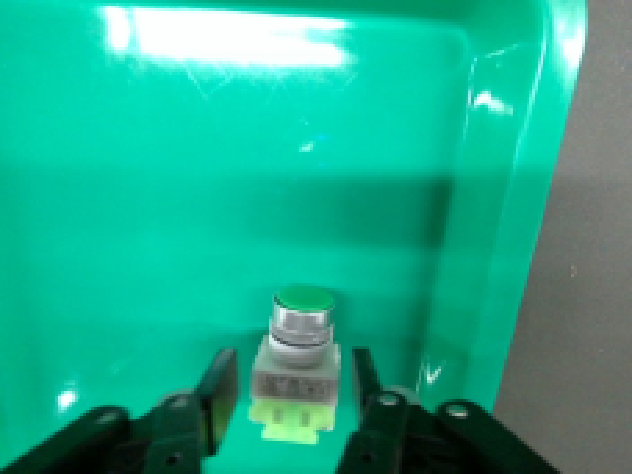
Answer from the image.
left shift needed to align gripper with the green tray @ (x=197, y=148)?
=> yes
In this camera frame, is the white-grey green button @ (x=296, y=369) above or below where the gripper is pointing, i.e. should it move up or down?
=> up
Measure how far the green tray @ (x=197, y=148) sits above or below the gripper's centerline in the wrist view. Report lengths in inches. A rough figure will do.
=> 4 inches up
